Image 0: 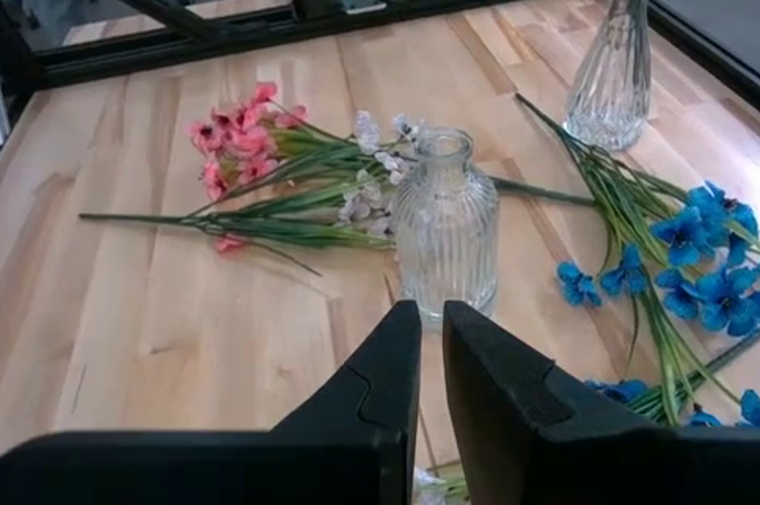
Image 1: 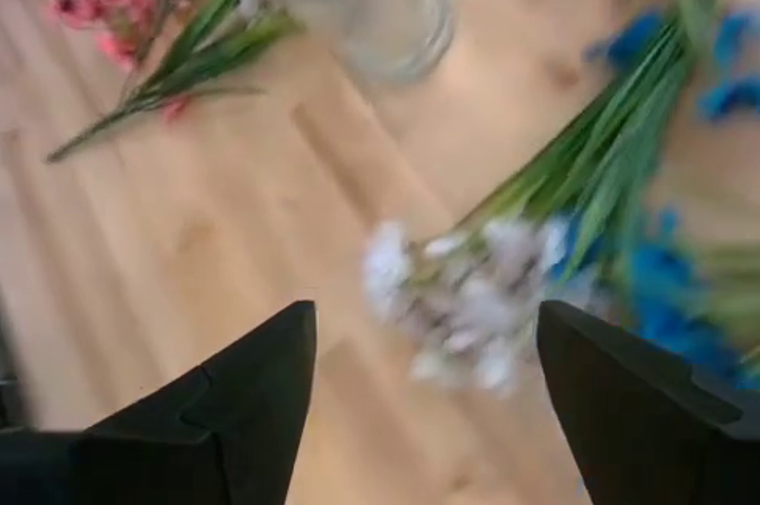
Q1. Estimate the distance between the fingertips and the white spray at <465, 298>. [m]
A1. 0.103 metres

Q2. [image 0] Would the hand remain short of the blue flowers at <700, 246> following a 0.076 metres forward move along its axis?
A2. Yes

